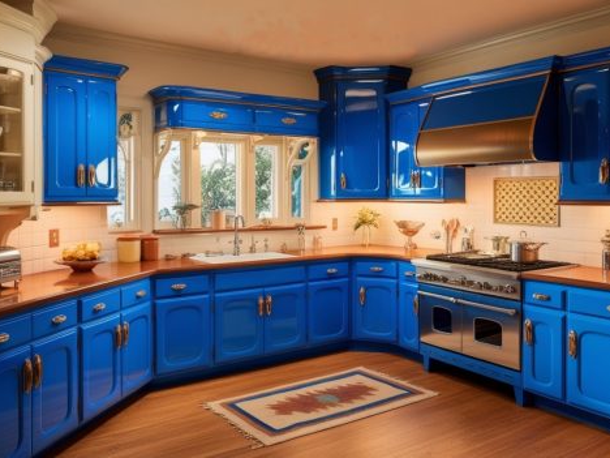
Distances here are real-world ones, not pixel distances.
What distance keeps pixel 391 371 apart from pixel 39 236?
2.71m

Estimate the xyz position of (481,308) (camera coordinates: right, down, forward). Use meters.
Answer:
(1.21, 0.54, 4.05)

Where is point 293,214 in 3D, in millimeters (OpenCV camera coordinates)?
(-103, -134, 5557)

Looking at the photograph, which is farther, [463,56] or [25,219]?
[463,56]

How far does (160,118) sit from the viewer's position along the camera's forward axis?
4644 mm

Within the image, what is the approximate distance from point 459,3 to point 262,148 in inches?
87.7

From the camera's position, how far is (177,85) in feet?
15.7

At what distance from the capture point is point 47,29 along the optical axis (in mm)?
3846

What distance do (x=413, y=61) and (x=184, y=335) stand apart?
3086 millimetres

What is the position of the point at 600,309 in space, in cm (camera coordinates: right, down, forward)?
(169, 46, 337)

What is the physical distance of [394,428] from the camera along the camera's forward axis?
3.49 m

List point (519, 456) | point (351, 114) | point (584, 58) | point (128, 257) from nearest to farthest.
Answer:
point (519, 456), point (584, 58), point (128, 257), point (351, 114)

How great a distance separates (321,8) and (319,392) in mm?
2558

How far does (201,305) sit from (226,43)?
205cm

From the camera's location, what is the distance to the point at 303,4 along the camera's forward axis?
3759 millimetres

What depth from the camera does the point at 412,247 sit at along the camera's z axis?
524 cm

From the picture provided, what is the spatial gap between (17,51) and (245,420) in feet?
8.02

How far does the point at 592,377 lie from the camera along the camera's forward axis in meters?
3.42

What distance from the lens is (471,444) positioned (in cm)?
328

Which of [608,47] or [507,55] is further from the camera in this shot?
[507,55]

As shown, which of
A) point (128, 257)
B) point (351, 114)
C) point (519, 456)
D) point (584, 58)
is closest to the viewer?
point (519, 456)

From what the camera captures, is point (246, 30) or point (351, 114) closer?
point (246, 30)

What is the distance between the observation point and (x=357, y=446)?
3.25 metres
